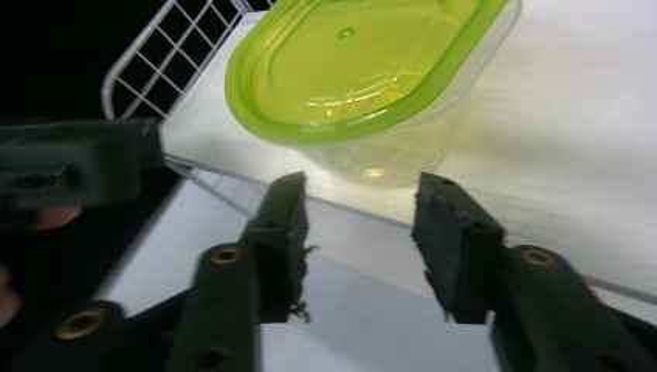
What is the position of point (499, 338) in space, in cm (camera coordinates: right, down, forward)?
(3.5, 3.1, 6.8)

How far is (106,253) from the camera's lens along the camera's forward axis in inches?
20.17

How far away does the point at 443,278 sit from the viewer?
3.29 inches

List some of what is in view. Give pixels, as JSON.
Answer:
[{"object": "container", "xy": [364, 76]}]

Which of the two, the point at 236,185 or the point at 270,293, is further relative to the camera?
the point at 236,185

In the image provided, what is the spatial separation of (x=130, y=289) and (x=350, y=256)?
1.138 ft

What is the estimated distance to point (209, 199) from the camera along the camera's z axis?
506 mm

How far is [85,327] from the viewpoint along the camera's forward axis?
56 mm

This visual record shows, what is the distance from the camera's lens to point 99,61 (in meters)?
0.441

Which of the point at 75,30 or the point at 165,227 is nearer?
the point at 75,30

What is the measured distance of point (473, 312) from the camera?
78mm

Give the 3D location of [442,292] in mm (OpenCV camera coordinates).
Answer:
(29, 27, 84)

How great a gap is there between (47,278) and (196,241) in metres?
0.211

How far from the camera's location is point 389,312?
1.055 ft

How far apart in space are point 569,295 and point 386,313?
11.08 inches

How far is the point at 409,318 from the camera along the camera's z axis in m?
0.311

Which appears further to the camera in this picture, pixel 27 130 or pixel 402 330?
pixel 402 330

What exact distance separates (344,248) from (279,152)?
0.614 ft
